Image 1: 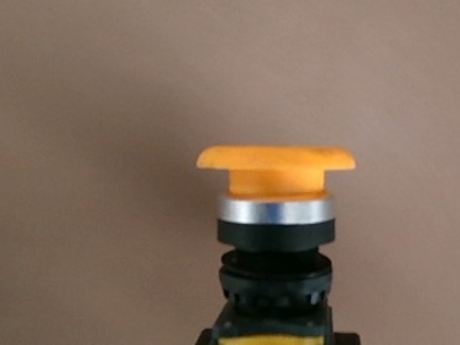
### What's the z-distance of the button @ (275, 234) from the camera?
12.4 centimetres

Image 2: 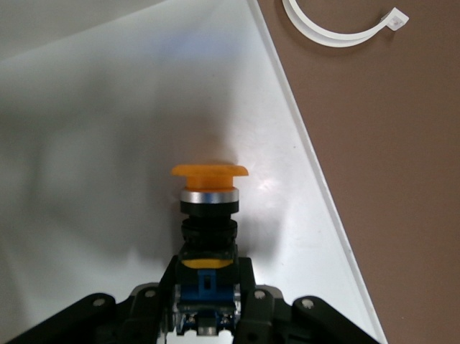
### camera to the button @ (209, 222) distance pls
12.6 centimetres

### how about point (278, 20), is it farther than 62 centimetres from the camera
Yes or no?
No

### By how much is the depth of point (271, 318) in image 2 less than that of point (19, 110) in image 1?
26.8 centimetres

